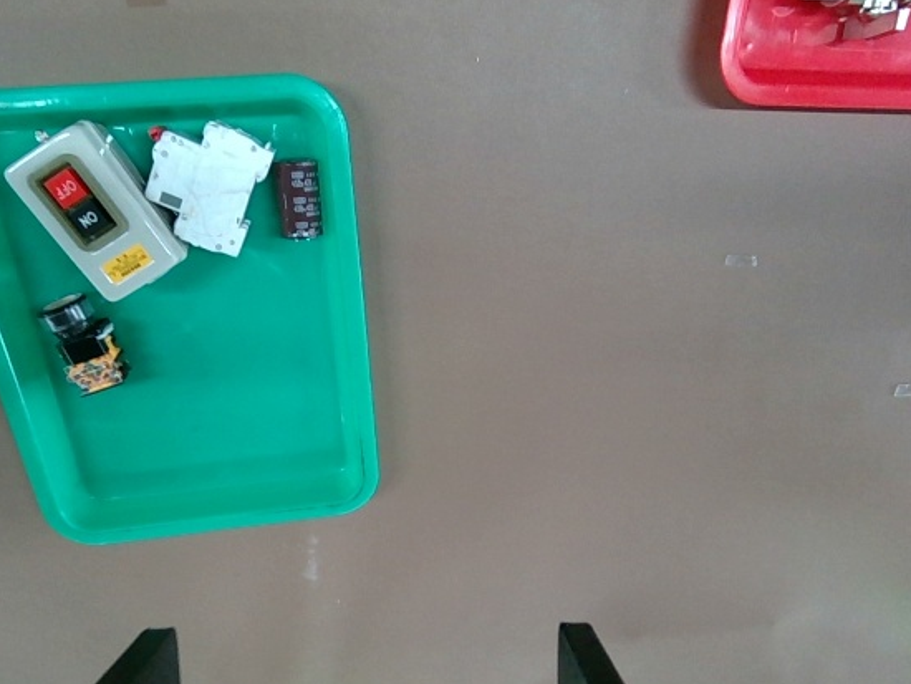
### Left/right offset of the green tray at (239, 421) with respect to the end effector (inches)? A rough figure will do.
left: 5 in

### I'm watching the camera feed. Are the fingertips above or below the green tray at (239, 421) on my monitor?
below

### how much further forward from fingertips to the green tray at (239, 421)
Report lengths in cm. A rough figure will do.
35 cm

